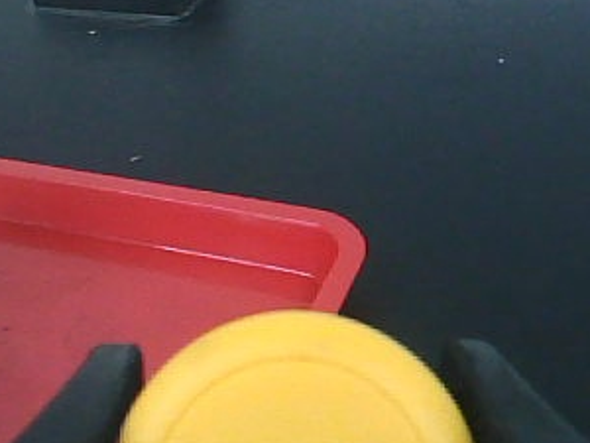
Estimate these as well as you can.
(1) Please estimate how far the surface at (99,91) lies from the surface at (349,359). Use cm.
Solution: 67.1 cm.
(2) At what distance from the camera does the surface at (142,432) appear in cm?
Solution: 9.5 cm.
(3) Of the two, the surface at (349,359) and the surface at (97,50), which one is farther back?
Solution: The surface at (97,50).
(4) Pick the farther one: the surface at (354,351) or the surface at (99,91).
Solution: The surface at (99,91).
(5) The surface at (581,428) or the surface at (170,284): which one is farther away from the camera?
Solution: The surface at (170,284).
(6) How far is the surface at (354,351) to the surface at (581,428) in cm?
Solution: 37.6 cm.
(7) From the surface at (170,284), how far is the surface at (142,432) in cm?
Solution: 45.3 cm.
